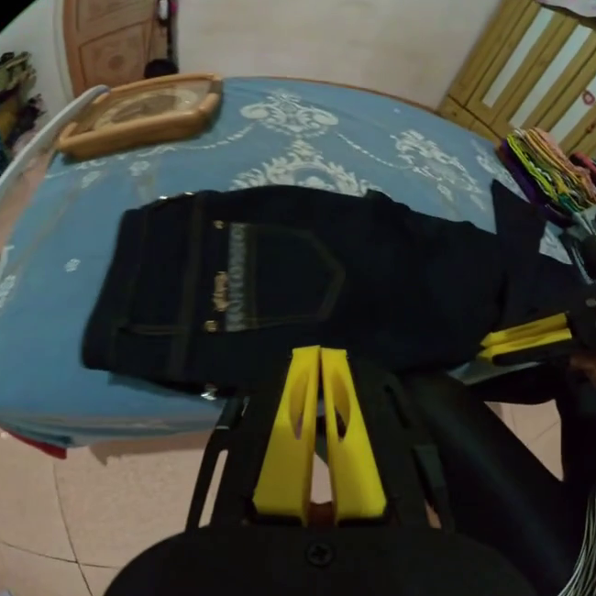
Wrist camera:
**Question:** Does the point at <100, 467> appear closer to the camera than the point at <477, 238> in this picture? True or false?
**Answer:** false

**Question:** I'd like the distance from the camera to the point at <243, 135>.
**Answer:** 626 mm

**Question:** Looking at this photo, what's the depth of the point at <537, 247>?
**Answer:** 619 mm

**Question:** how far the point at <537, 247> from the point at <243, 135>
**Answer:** 930 mm

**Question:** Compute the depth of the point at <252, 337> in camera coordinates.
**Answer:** 320 mm

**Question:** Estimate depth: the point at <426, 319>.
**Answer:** 391 mm

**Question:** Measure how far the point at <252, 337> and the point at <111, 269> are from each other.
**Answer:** 234 mm

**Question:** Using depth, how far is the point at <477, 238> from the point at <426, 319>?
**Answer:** 286 mm

